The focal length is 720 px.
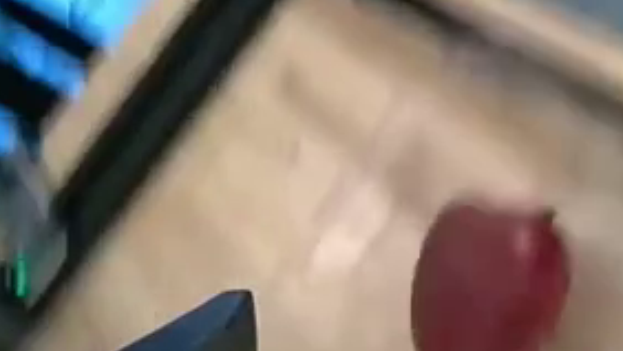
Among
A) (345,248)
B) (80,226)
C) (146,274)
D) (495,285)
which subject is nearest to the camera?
(495,285)

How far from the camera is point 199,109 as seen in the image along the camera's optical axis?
593 mm

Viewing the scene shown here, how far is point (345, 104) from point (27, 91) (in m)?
0.515

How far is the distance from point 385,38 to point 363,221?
13.0 centimetres

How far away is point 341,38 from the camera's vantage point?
509mm

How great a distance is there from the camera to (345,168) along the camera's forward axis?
1.493 ft

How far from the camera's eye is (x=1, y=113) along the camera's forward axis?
86.4 cm

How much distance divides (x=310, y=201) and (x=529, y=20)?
0.175m

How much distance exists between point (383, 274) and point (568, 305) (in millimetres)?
113

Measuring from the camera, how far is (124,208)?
23.67 inches

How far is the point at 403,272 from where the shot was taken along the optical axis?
39.3 cm

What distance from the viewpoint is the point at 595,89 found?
1.126ft

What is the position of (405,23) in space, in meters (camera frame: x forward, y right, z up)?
(0.471, 0.063, 0.100)

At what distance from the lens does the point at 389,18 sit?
484 mm

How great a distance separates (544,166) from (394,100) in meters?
0.122

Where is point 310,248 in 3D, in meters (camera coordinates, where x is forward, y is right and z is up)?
(0.448, 0.001, -0.045)

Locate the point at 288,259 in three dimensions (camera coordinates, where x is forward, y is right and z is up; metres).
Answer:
(0.458, -0.013, -0.053)

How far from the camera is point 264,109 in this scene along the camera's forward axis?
0.537 m

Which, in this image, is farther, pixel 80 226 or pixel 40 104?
pixel 40 104

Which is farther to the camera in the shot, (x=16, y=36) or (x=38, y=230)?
(x=16, y=36)

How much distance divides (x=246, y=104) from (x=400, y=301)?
226 millimetres

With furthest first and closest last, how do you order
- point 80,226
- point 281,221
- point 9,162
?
point 9,162 > point 80,226 > point 281,221

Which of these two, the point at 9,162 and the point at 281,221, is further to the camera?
the point at 9,162
